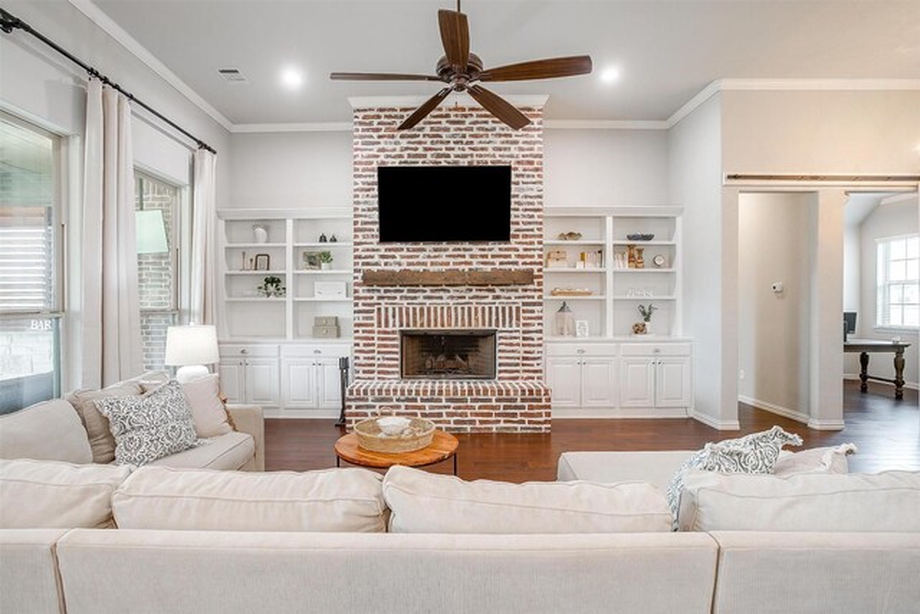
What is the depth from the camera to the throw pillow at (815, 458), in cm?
156.2
